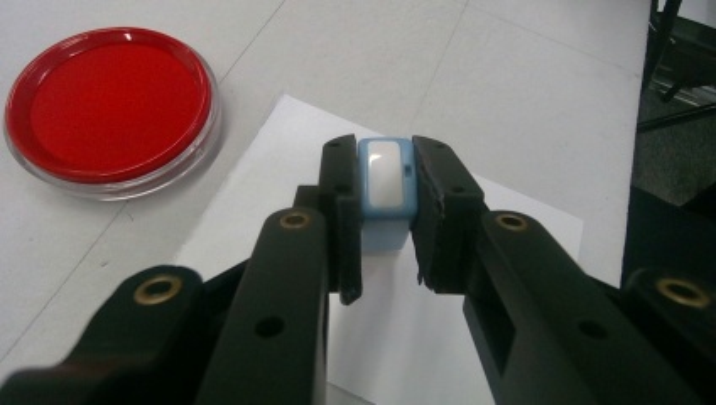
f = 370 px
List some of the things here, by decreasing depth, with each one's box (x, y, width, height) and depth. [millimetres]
- red ink pad: [5, 27, 215, 172], 148 mm
- white paper sheet: [176, 96, 407, 309], 137 mm

